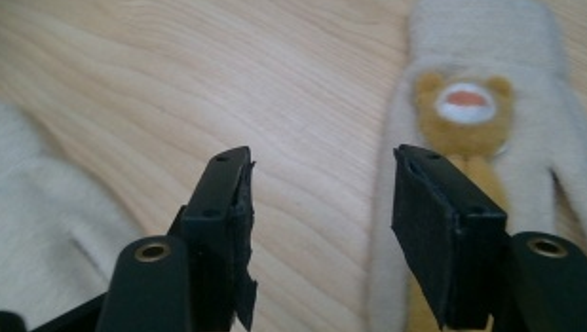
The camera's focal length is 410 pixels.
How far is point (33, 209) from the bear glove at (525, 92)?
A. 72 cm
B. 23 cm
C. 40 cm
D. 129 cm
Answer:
B. 23 cm
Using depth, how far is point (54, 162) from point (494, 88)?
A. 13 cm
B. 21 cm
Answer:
B. 21 cm
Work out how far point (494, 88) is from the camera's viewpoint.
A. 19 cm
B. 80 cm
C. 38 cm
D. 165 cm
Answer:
A. 19 cm
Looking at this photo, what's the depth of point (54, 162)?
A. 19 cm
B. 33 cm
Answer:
A. 19 cm
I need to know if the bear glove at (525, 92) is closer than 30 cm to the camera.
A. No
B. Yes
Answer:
B. Yes
